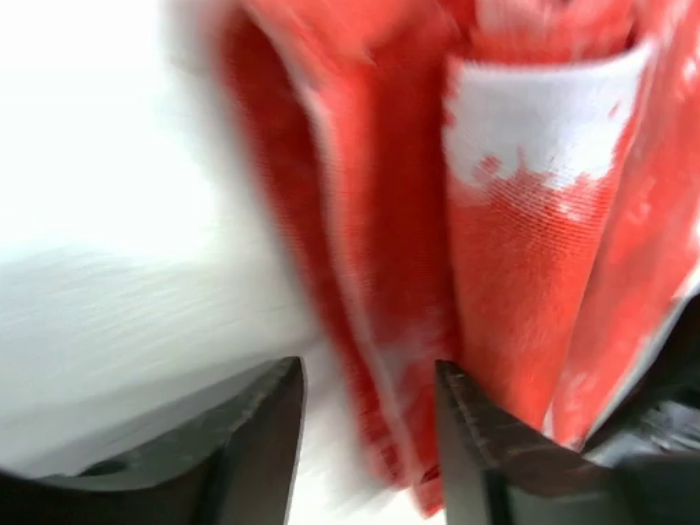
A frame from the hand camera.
Operator: do i go right to grab the cloth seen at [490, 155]? (yes/no)
Robot: yes
Operator: Along the approach axis, how far is the cloth ahead of the jaws in cm? Digits only.
Robot: 0.6
